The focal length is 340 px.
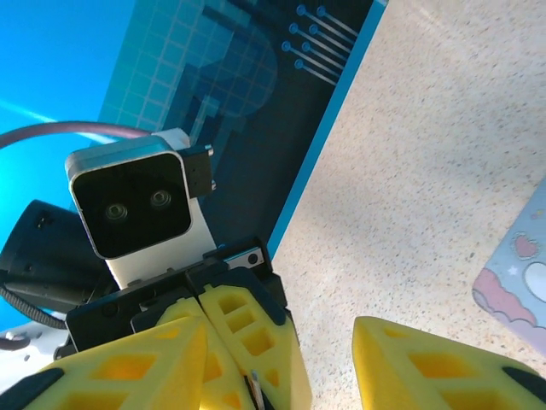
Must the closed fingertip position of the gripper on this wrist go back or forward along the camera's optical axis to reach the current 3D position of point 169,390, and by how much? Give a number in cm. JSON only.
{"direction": "back", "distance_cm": 2.7}

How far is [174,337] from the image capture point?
78 millimetres

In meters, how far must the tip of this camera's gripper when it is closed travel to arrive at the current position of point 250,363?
0.024

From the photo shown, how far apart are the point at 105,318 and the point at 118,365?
79 millimetres

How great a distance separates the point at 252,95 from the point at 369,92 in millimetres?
235

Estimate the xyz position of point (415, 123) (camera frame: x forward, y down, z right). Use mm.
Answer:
(454, -116, 192)

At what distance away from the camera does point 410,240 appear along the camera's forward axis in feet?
1.302

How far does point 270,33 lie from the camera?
2.148 feet

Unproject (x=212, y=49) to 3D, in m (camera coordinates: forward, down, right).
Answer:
(0.631, -0.303, -0.118)

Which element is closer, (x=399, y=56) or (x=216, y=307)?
(x=216, y=307)

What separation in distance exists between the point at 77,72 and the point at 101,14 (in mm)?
107

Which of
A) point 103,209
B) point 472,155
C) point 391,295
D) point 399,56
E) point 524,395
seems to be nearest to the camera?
point 524,395

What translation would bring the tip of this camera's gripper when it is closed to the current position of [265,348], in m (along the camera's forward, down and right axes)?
(0.027, 0.016, -0.004)

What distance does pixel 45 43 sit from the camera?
0.550 m

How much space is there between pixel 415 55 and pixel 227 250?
0.476m

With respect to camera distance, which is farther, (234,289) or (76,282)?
(76,282)

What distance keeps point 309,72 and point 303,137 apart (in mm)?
135

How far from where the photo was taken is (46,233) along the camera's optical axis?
0.636 ft

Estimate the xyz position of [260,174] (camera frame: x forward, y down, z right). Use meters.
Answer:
(0.735, -0.074, -0.030)

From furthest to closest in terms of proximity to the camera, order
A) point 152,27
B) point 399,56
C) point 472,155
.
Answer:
1. point 152,27
2. point 399,56
3. point 472,155

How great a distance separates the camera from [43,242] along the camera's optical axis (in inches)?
7.56

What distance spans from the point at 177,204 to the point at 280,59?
61.2 cm

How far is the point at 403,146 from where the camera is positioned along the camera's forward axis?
460 millimetres

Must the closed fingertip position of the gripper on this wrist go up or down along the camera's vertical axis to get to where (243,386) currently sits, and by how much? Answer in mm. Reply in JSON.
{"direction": "down", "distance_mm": 20}

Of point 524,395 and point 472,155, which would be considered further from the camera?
point 472,155

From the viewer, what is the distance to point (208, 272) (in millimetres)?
150

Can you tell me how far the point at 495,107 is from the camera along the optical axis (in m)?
0.352
